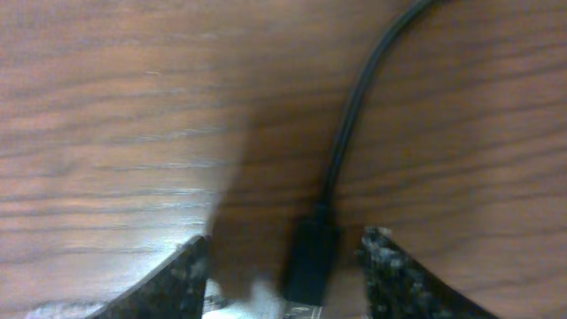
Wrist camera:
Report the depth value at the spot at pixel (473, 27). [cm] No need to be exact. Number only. 10
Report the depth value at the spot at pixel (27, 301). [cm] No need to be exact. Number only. 11
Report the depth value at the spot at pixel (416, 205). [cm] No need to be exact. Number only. 10
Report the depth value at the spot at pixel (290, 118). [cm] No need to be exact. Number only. 10
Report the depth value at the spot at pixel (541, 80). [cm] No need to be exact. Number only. 10
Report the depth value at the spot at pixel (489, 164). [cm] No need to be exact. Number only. 10
